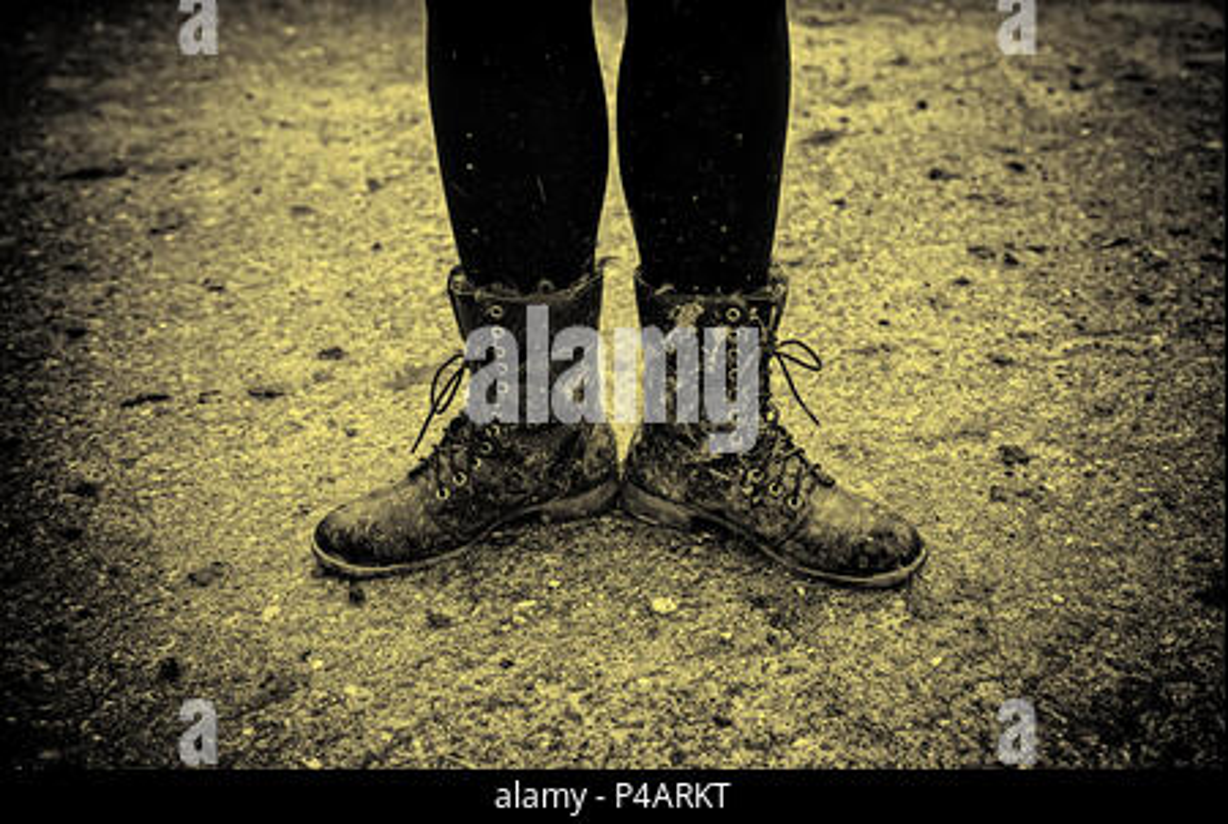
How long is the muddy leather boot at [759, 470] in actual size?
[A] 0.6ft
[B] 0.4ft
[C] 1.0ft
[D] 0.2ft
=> C
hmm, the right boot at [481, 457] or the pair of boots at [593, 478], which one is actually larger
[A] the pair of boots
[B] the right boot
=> A
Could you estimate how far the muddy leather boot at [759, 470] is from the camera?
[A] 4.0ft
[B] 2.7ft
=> A
